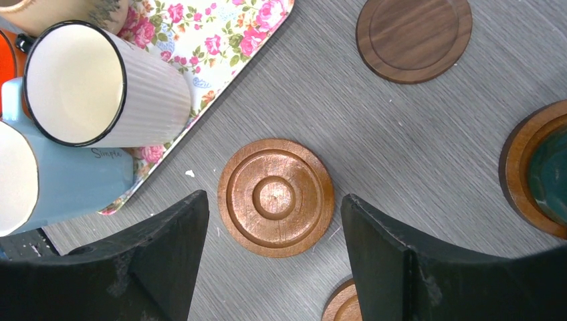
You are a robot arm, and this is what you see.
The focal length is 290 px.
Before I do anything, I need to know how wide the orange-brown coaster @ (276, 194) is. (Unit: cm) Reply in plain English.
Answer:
That'd be about 10.8 cm.
